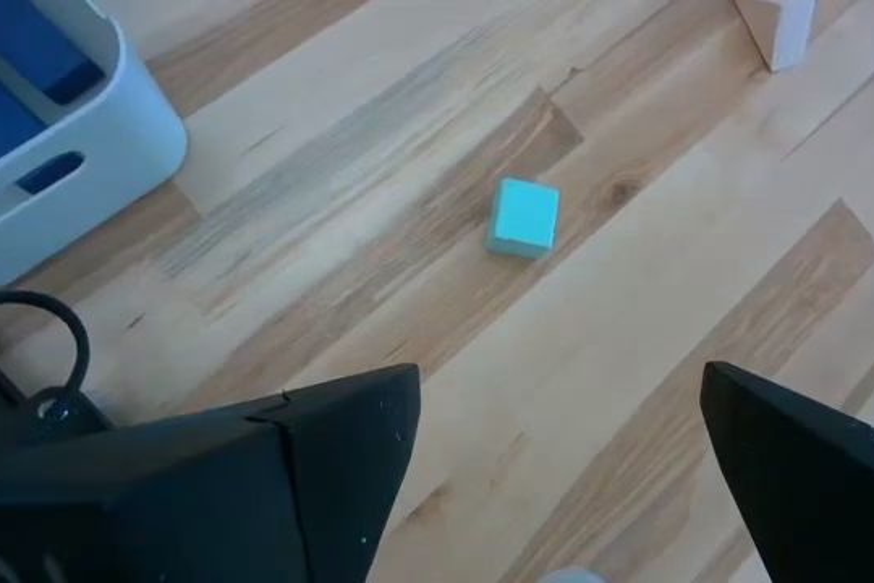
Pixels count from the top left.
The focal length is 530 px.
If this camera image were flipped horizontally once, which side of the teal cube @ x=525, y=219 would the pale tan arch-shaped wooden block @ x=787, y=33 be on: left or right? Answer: left
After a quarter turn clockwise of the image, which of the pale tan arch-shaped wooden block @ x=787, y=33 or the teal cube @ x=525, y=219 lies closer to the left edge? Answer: the teal cube
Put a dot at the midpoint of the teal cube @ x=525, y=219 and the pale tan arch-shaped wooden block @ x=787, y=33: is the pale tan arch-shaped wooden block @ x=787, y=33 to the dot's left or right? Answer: right
